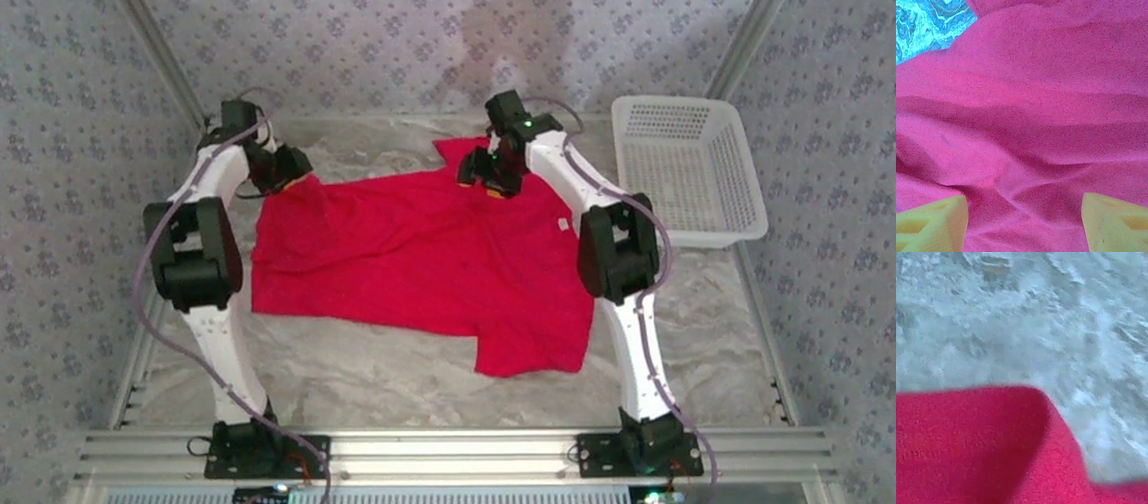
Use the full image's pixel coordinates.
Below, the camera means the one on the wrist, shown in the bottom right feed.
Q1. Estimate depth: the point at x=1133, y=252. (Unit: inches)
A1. 7.0 in

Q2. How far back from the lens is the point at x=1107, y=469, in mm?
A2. 171 mm

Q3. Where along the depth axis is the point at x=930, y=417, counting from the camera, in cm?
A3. 13.5 cm

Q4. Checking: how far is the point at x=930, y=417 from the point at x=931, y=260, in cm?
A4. 5.2 cm

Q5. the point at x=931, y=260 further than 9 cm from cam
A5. yes

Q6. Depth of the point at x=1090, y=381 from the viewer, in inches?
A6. 6.7 in

